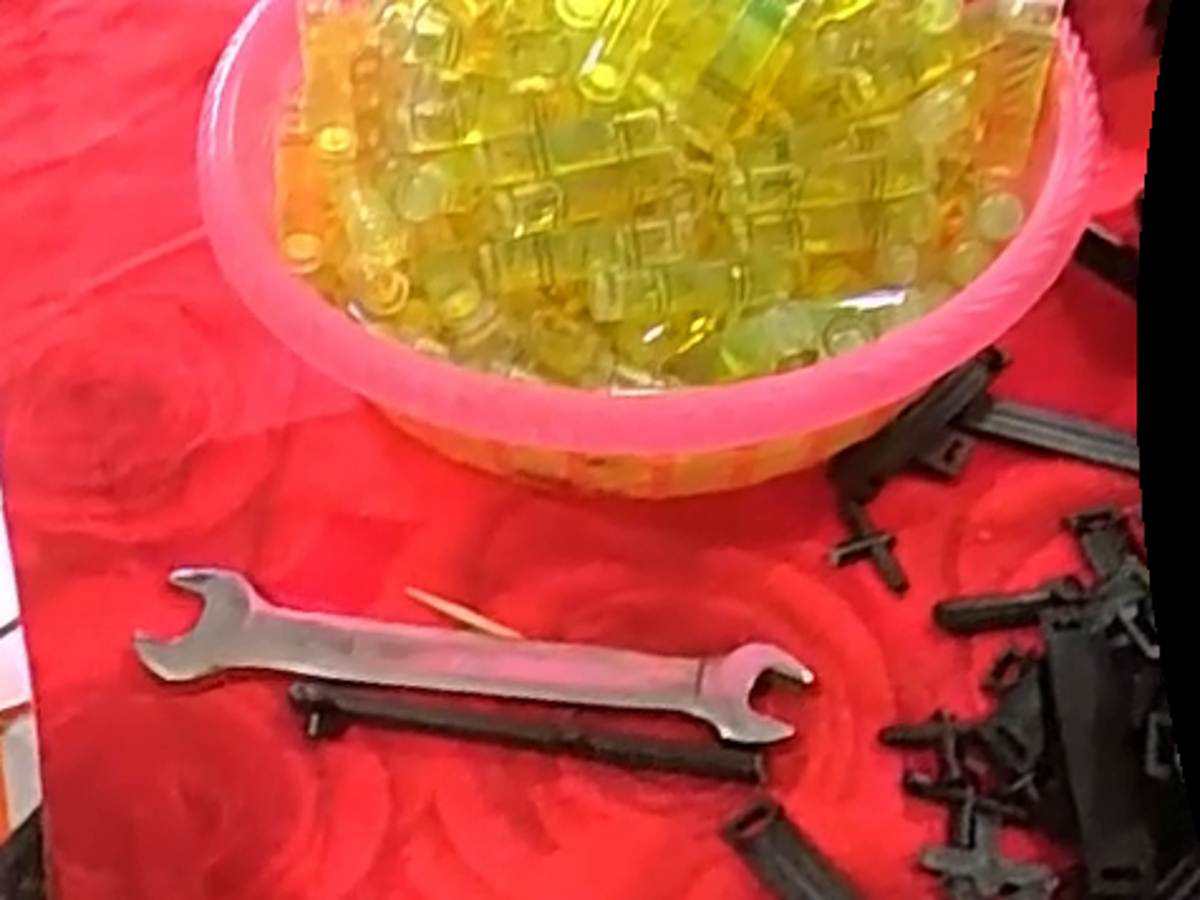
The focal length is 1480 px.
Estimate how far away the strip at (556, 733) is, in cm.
25.6
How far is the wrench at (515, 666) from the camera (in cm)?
26.4
